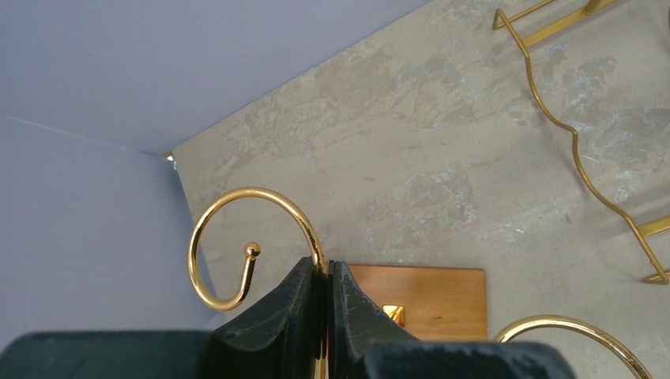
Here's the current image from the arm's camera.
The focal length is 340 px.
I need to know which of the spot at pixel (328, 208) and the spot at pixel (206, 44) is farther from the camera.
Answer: The spot at pixel (328, 208)
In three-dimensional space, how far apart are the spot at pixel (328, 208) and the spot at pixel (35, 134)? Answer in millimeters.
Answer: 352 mm
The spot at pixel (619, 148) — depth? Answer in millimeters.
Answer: 374 mm
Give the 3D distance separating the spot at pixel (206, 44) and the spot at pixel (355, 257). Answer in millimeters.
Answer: 312 mm
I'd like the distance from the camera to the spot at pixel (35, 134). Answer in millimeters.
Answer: 384 mm
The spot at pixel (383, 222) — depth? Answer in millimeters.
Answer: 438 mm
